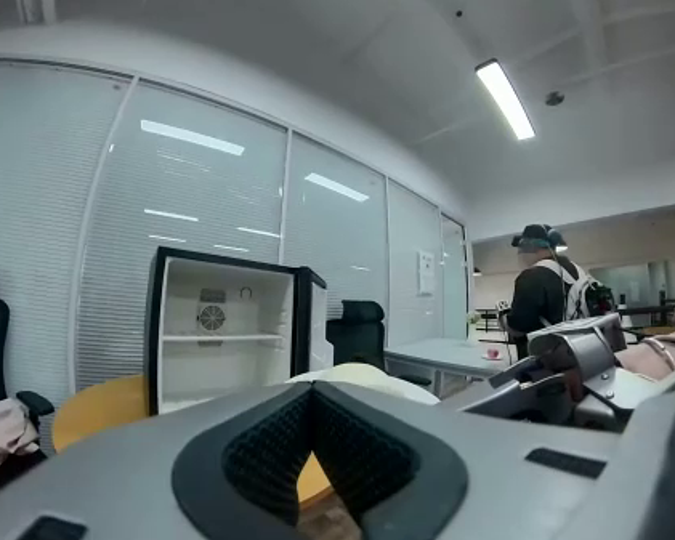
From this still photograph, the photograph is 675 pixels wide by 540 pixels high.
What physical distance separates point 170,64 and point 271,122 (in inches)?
31.46

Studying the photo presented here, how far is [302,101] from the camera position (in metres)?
1.722

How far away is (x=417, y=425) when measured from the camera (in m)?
0.069

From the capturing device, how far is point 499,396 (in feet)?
0.455

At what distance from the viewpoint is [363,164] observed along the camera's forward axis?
2096mm

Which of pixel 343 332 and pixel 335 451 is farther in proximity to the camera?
pixel 343 332

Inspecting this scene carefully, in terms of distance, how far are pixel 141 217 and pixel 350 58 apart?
8.562ft

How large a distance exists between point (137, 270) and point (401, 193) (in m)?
2.381

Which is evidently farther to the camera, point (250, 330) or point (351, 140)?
point (351, 140)

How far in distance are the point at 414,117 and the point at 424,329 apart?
2.591 metres

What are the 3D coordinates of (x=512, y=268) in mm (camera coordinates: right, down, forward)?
(2880, -18, 3590)

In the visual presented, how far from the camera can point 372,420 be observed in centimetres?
7.4

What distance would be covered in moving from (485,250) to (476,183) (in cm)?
114.7

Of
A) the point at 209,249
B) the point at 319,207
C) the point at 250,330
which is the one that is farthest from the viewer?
the point at 319,207

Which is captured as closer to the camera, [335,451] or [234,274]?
[335,451]

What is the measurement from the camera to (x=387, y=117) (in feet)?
8.301

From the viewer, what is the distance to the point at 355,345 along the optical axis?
1.570 metres

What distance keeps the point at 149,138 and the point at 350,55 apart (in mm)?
2273

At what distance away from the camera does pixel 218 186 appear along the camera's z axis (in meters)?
1.233

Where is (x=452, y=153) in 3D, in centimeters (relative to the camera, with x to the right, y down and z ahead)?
(176.6, -174.4, 330.0)

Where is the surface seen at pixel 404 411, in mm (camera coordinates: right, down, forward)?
(25, 51, 80)

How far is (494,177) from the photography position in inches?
137.74

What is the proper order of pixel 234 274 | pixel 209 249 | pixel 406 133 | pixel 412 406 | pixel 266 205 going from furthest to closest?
pixel 406 133 → pixel 266 205 → pixel 209 249 → pixel 234 274 → pixel 412 406
